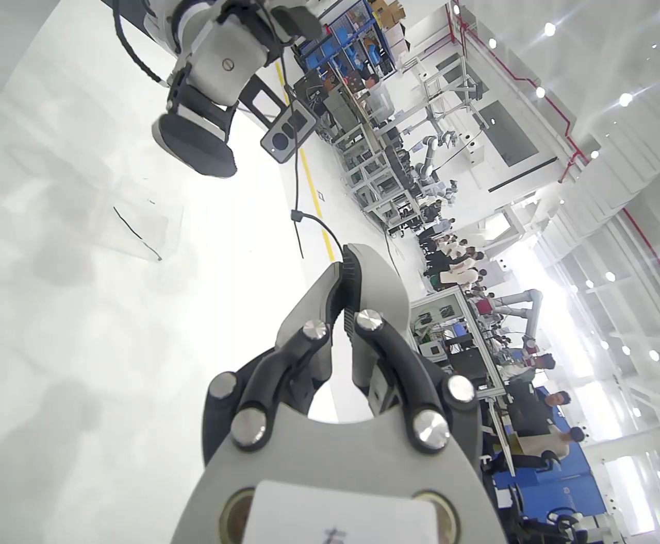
The distance from the camera to the spot at pixel <110, 94> comes out to 0.4 m.
In camera coordinates, the spot at pixel <533, 503> has a depth of 2.7 m.
The spot at pixel <534, 200> lies at a distance from the spot at pixel <584, 234> of about 1.9 m.
The spot at pixel <347, 96> lies at roughly 4.6 m from the camera.
